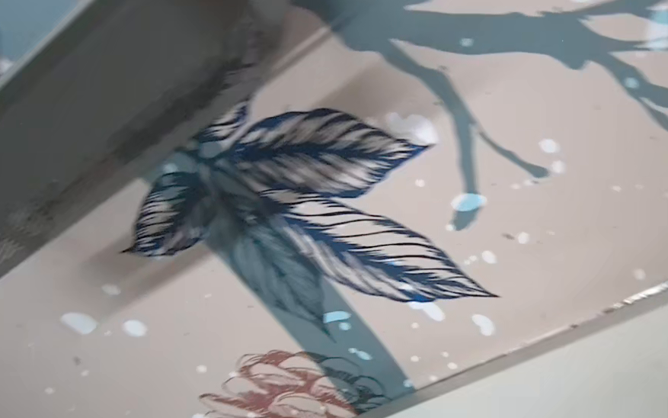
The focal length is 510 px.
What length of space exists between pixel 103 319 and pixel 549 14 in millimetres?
556

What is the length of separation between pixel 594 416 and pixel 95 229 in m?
0.50

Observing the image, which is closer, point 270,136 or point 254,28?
point 254,28

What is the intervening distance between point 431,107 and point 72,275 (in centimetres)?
42.5

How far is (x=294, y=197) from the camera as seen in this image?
0.51 metres

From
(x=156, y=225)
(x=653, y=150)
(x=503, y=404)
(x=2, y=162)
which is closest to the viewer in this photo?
(x=2, y=162)

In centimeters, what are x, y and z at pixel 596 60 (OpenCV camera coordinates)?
(20.2, -10.9, 37.1)

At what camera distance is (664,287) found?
0.43 m

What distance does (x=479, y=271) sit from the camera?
488 millimetres

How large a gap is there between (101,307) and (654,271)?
1.930ft

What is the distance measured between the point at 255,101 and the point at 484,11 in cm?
20.4

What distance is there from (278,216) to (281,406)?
25.2 centimetres

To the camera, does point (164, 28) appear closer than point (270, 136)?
Yes

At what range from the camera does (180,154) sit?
1.709 ft

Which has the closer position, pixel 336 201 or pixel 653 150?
pixel 653 150

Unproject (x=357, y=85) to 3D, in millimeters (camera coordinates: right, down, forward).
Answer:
(24, -94, 440)

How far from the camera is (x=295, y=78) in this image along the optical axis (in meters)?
0.46

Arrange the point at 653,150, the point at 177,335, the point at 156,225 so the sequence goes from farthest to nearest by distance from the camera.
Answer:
the point at 177,335 → the point at 156,225 → the point at 653,150

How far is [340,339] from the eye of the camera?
57.6cm

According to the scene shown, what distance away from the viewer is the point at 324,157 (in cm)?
48.2

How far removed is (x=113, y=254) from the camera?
599 mm

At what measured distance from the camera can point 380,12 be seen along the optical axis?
408mm

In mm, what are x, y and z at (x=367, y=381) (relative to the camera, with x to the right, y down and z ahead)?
(42, 187, 592)
